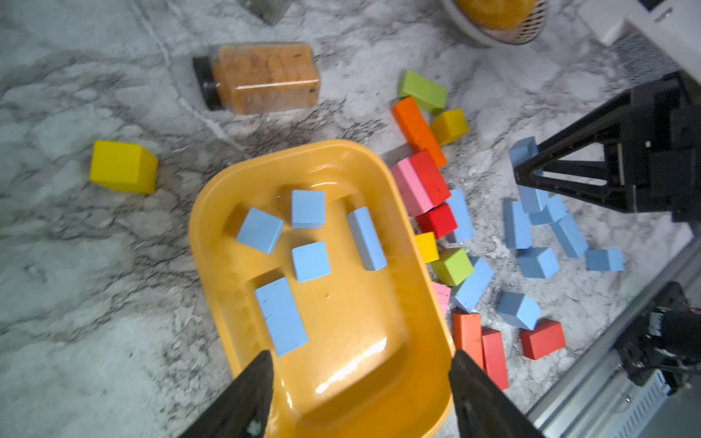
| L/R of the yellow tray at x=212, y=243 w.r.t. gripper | Left. |
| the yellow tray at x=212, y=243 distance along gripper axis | 9.9 centimeters. |
